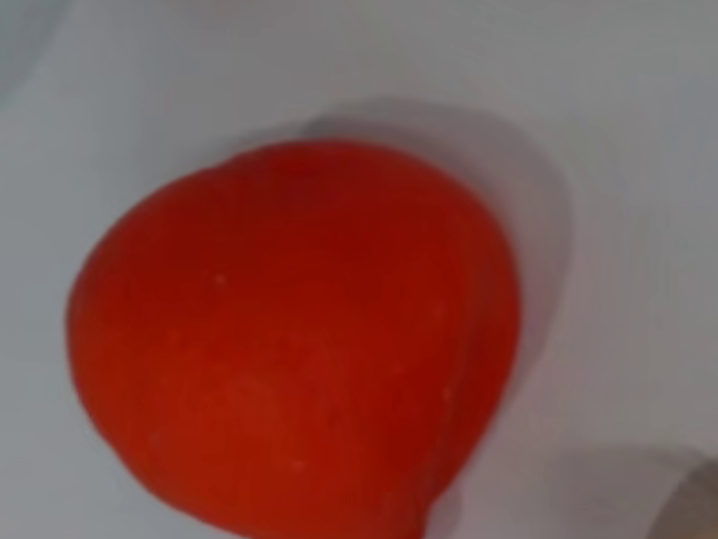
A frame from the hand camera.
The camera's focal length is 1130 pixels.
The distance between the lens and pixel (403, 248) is 18.9 cm.
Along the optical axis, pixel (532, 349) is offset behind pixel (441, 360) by 3.6 cm.
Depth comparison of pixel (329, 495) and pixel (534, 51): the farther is pixel (534, 51).
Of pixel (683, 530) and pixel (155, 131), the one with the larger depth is pixel (155, 131).
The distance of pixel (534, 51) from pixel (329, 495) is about 9.5 cm.
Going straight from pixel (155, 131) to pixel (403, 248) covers 10.1 cm.
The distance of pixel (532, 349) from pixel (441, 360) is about 4.1 cm.
